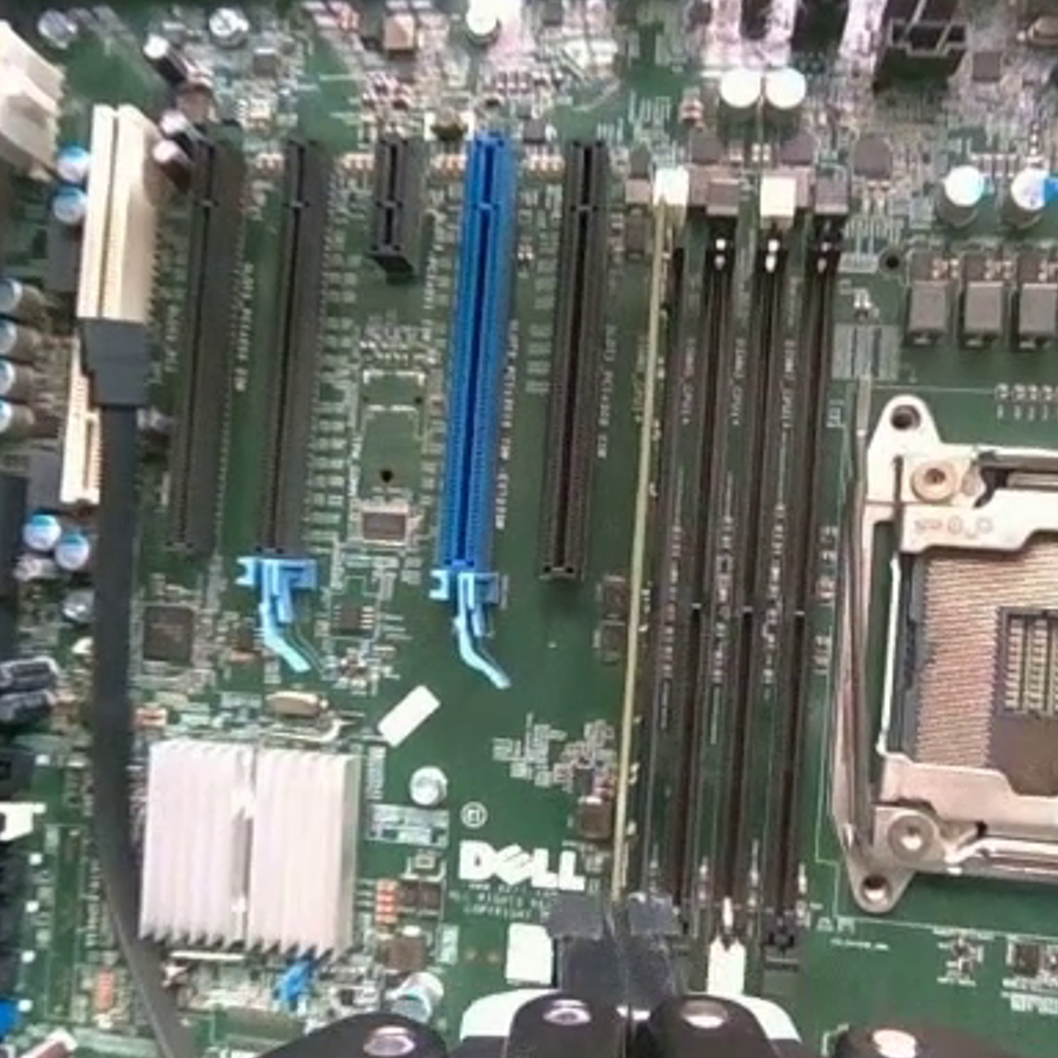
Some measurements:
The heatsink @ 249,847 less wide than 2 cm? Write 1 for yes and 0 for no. 0
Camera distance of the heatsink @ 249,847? 22.7 cm.
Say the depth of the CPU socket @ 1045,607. 21.1 cm.
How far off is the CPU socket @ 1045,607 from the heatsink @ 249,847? 16.9 cm.
